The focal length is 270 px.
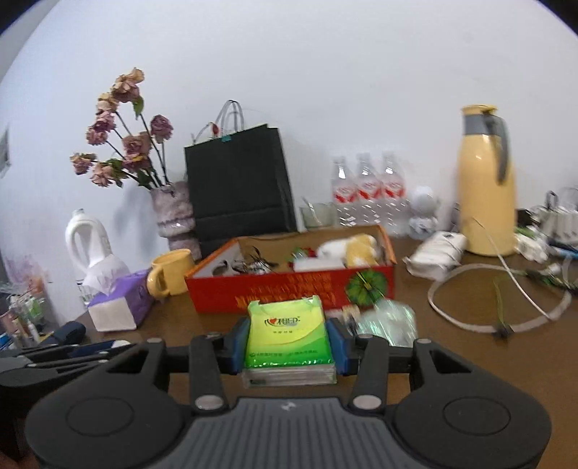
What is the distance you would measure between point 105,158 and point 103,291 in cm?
70.1

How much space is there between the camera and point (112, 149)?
2.531ft

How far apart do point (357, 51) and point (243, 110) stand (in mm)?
358

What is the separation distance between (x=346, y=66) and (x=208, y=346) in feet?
2.43

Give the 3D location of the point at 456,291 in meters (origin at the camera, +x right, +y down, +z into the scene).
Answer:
(0.259, 0.049, 0.361)

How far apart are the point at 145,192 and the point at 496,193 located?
1.00 m

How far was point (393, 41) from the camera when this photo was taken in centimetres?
50.0

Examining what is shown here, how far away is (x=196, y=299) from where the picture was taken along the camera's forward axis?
43.0 centimetres

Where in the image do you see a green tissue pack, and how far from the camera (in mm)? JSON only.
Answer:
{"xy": [287, 334], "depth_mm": 122}

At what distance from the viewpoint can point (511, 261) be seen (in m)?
0.40

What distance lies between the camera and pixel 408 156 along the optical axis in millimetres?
616

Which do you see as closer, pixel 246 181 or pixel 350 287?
pixel 350 287

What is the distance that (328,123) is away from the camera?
630 millimetres

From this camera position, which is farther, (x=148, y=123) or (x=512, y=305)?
(x=148, y=123)

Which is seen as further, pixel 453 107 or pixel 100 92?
pixel 100 92

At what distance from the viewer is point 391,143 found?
61.3 centimetres

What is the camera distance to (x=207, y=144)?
61.7 centimetres

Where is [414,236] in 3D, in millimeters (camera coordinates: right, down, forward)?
(319, -62, 640)
